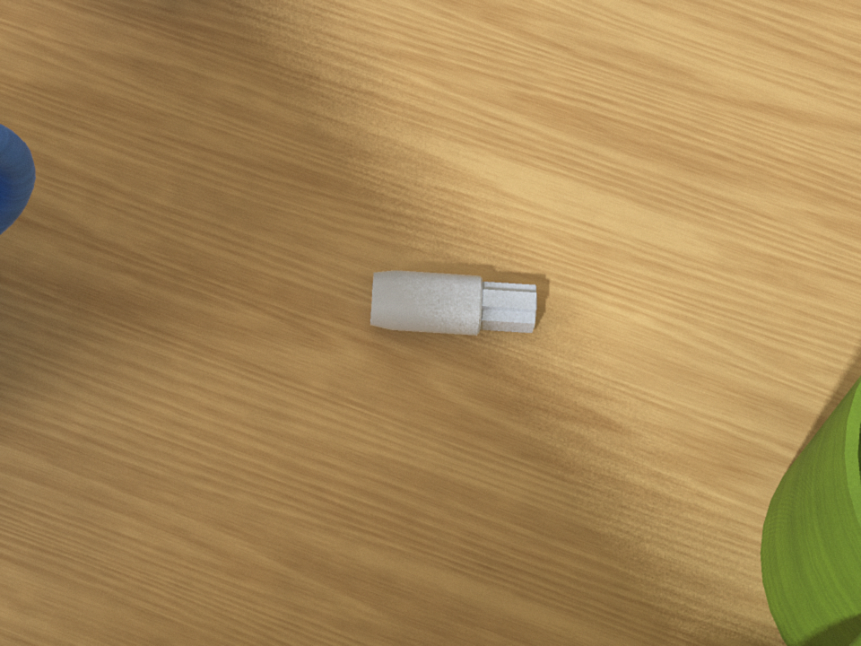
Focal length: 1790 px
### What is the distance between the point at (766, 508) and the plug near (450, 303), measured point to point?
~10.1 centimetres.

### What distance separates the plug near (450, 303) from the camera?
~48.6 centimetres.

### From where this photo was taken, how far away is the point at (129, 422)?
~47.9 centimetres.

